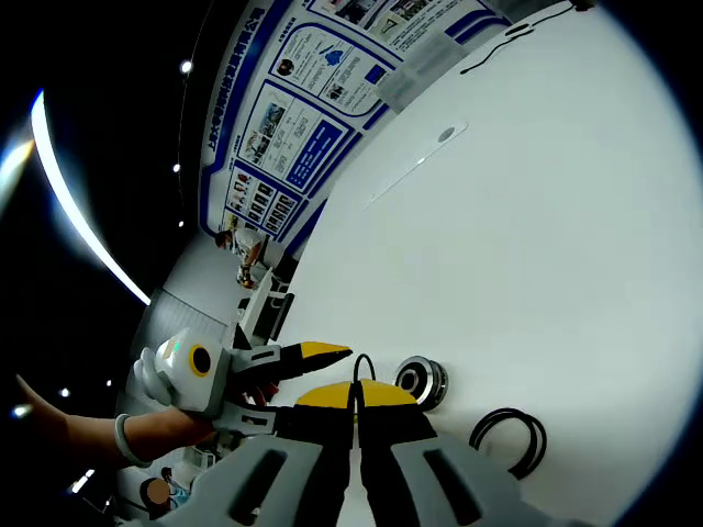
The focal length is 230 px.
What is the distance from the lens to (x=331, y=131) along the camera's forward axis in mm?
2013

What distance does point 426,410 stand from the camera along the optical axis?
14.4 cm

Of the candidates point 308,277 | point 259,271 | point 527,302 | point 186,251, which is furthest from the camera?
point 186,251

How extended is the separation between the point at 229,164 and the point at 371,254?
3104mm

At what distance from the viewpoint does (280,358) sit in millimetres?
203

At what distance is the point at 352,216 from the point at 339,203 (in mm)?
242

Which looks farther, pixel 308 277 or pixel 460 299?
pixel 308 277

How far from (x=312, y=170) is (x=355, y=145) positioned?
0.627 meters

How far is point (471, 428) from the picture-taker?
0.359 ft

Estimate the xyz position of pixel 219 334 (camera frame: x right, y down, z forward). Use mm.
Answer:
(-2649, 1213, 3847)

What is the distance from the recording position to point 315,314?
0.453 m

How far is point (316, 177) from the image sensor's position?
2.554 metres

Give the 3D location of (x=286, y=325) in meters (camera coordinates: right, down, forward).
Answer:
(-0.193, 0.149, 0.614)

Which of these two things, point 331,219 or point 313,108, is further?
point 313,108

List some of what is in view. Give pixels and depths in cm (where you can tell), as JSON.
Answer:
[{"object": "wheel", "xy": [421, 379], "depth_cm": 14.6}, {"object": "ring", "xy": [360, 362]}]

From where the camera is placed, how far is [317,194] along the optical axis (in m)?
2.789

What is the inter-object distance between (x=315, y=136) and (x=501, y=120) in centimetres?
229.7

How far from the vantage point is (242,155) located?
2.386 meters
